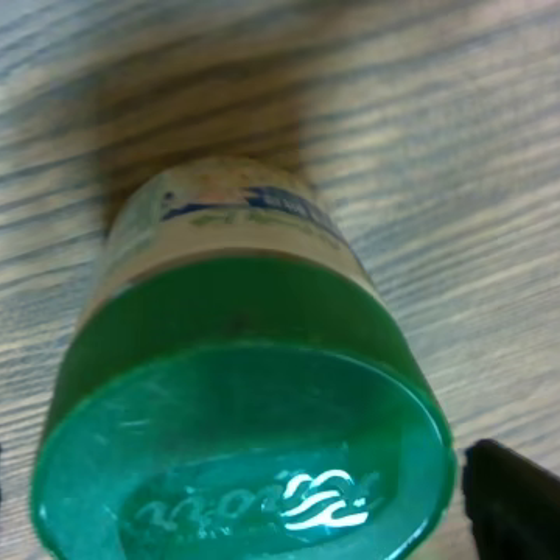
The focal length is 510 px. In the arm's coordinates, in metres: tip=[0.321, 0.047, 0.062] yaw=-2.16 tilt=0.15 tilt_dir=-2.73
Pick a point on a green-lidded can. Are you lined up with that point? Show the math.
Green-lidded can: at (246, 442)
Spot straight below the gripper: (243, 462)
Error right in the picture: about -0.001 m
Error up in the picture: about 0.022 m
Picture right, in the arm's axes = (cos(yaw), sin(yaw)) = (cos(-2.16), sin(-2.16)) = (-0.556, -0.831)
Picture up, in the arm's axes = (-sin(yaw), cos(yaw)) = (0.831, -0.556)
Move = error right * picture right + error up * picture up = -0.001 * (-0.556, -0.831) + 0.022 * (0.831, -0.556) = (0.019, -0.011) m
Goal = tip + move = (0.321, 0.047) + (0.019, -0.011) = (0.340, 0.036) m
Distance to move = sqrt(0.019^2 + (-0.011)^2) = 0.022 m
Lined up (within 0.02 m)? 0.022 >= 0.02, so no
